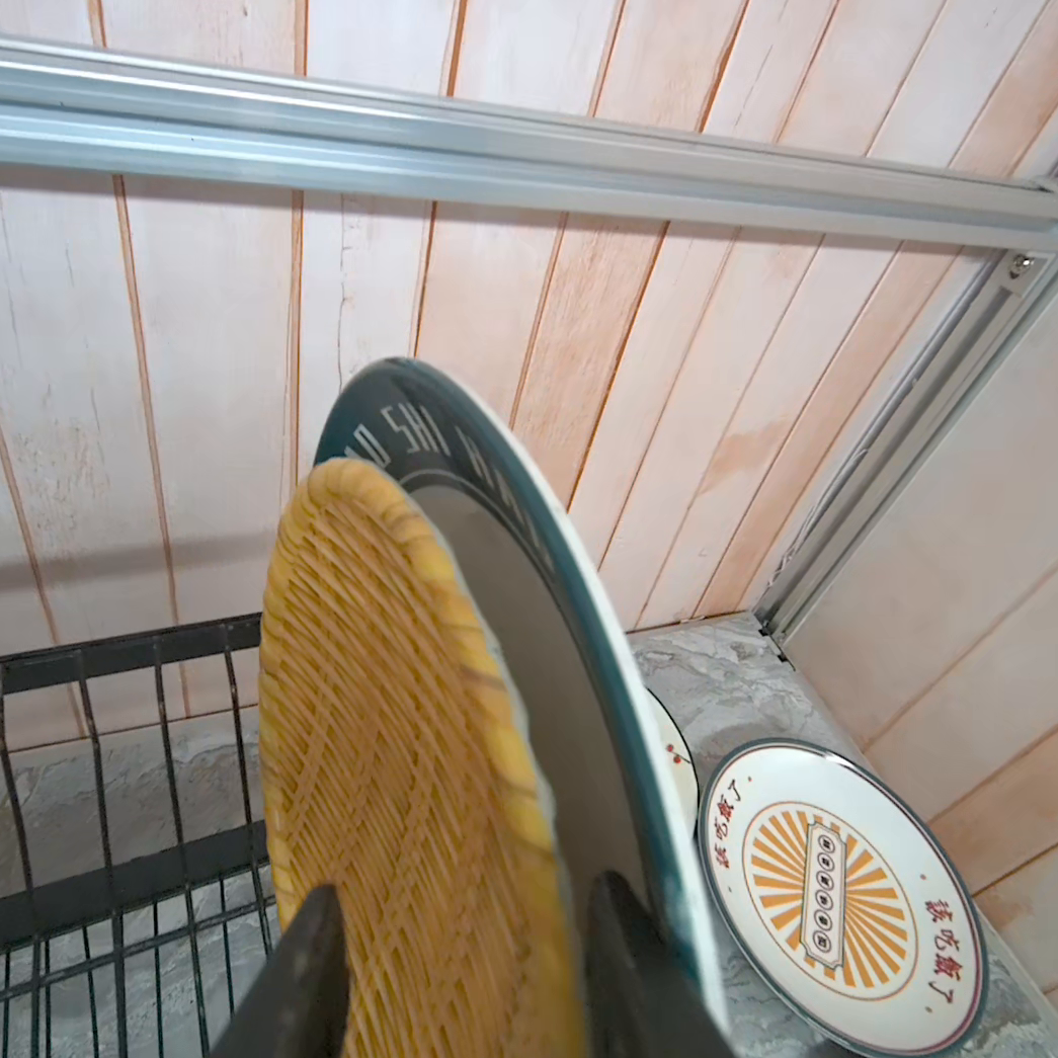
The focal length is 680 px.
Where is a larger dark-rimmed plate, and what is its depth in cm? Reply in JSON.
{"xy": [408, 423], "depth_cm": 14.9}
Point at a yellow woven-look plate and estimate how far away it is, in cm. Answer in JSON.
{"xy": [476, 929], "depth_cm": 11.3}
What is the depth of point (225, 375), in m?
0.356
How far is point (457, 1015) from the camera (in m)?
0.118
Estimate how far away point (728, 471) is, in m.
0.554
